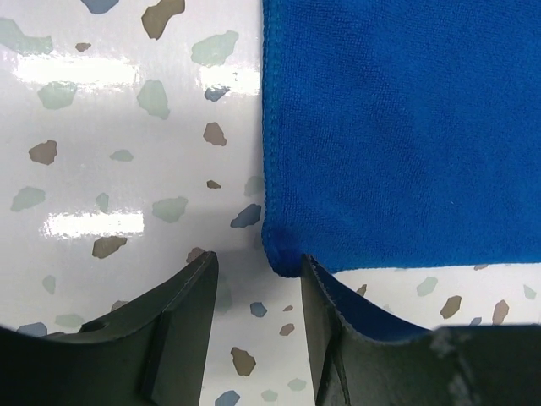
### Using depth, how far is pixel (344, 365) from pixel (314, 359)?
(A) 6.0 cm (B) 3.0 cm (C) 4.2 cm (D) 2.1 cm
(C)

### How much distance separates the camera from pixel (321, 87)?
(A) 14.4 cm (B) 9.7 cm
(A)

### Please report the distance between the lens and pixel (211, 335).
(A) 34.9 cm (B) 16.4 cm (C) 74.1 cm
(B)

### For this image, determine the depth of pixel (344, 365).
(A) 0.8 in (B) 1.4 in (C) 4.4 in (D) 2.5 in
(D)

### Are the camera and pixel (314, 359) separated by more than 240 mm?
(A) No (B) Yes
(A)

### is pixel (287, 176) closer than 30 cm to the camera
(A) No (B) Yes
(B)

